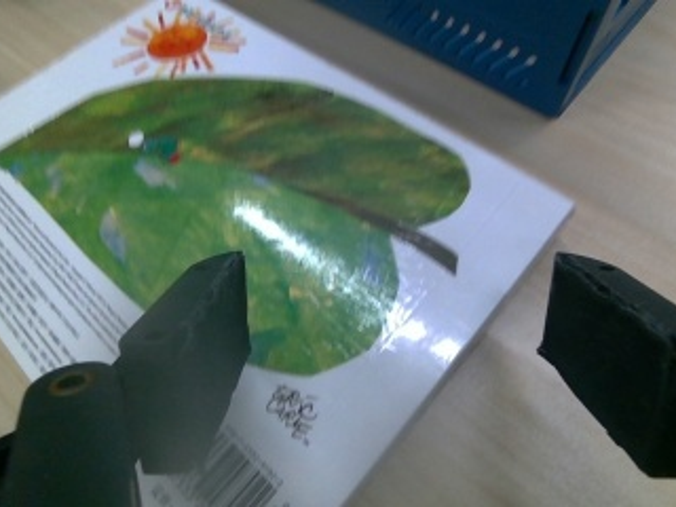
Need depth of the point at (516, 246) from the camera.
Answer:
The point at (516, 246) appears at a camera distance of 5.4 in.
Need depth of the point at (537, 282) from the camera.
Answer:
The point at (537, 282) appears at a camera distance of 5.3 in.
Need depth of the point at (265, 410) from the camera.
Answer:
The point at (265, 410) appears at a camera distance of 4.8 in.
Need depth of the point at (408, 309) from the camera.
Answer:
The point at (408, 309) appears at a camera distance of 5.1 in.
